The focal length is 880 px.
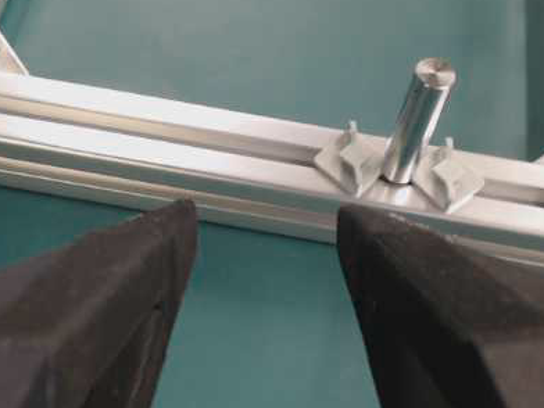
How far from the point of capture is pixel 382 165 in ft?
1.01

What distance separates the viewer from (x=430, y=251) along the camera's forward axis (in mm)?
110

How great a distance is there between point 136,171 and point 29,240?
0.05 m

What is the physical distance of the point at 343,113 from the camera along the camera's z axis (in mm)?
356

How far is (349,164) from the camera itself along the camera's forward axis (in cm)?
30.5

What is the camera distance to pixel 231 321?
0.30 metres

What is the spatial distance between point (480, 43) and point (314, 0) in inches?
2.92

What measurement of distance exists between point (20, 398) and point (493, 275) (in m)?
0.05

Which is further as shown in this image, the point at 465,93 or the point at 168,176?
the point at 465,93

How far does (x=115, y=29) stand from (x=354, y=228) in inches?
10.00

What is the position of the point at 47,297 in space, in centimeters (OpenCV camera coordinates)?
(-2.2, 0.9, 8.7)

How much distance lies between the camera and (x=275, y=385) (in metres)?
0.29

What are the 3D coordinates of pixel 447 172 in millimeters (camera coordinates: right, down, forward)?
(60, -11, 305)

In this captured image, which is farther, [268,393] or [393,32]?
[393,32]

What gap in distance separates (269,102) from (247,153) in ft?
0.15

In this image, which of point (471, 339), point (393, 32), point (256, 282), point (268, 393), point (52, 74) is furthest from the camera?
point (393, 32)

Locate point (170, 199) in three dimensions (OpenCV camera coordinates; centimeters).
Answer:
(-3.6, -0.2, 31.3)

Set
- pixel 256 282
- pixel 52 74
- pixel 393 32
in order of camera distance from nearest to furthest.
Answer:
pixel 256 282 < pixel 52 74 < pixel 393 32

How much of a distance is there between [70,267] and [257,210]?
21.7 cm

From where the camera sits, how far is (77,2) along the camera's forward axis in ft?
1.22

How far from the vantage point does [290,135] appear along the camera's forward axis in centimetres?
31.5

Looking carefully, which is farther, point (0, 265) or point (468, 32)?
point (468, 32)

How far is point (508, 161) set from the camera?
31.8cm
